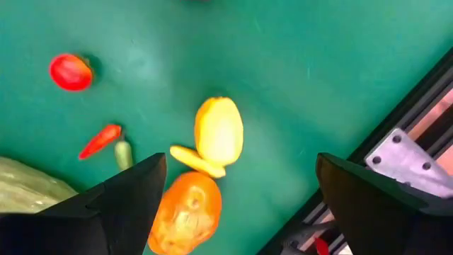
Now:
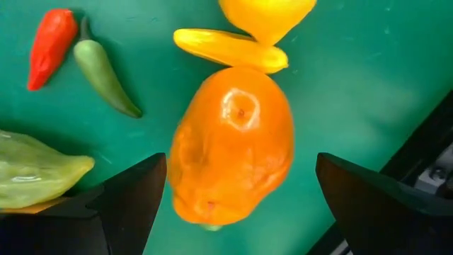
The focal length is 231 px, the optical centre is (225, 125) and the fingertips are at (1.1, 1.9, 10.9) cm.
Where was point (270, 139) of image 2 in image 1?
[207, 216]
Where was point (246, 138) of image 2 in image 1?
[195, 214]
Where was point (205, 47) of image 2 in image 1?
[184, 158]
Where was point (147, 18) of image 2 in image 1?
[159, 136]
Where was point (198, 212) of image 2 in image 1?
[162, 248]
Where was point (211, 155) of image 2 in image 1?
[177, 219]
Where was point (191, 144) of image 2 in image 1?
[168, 211]
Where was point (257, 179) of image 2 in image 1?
[196, 234]
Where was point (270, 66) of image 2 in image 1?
[215, 175]
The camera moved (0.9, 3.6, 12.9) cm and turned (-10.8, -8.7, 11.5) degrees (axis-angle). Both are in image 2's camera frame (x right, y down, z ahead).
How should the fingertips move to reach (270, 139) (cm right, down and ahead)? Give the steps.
Same point in image 1: (207, 216)
Lens distortion: small
Corrected for the turn = (207, 216) rotated by (10.8, 8.7, -11.5) degrees = (255, 167)
Disparity in y = 167 - 139 = 28 px
Pixels from centre = 167 - 125 = 42 px
Depth = (focal length · move down - pixels from centre · move ahead) / disparity = (231 · 3.6 - 42 · 12.9) / 28 = (831.6 - 541.8) / 28 = 289.8 / 28 = 10.3 cm
Right of the camera = (x - centre x) · depth / focal length = (270 - 225) · 10.3 / 231 = 2.0 cm
Down from the camera = (y - centre y) · depth / focal length = (139 - 125) · 10.3 / 231 = 0.6 cm
From the fingertips = (right, down, depth) - fingertips = (2.0, 0.6, 10.3) - (1.1, 1.9, 10.9) = (0.9, -1.3, -0.6) cm
Would closing now pinch that exact spot? maybe
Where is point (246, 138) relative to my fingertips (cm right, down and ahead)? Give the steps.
Same point in image 1: (195, 214)
Lens distortion: small
Corrected for the turn = (195, 214) rotated by (10.8, 8.7, -11.5) degrees = (244, 167)
Disparity in y = 167 - 138 = 29 px
Pixels from centre = 167 - 125 = 42 px
Depth = (focal length · move down - pixels from centre · move ahead) / disparity = (231 · 3.6 - 42 · 12.9) / 29 = (831.6 - 541.8) / 29 = 289.8 / 29 = 10.0 cm
Right of the camera = (x - centre x) · depth / focal length = (246 - 225) · 10.0 / 231 = 0.9 cm
Down from the camera = (y - centre y) · depth / focal length = (138 - 125) · 10.0 / 231 = 0.6 cm
From the fingertips = (right, down, depth) - fingertips = (0.9, 0.6, 10.0) - (1.1, 1.9, 10.9) = (-0.2, -1.3, -0.9) cm
Would closing now pinch that exact spot? maybe
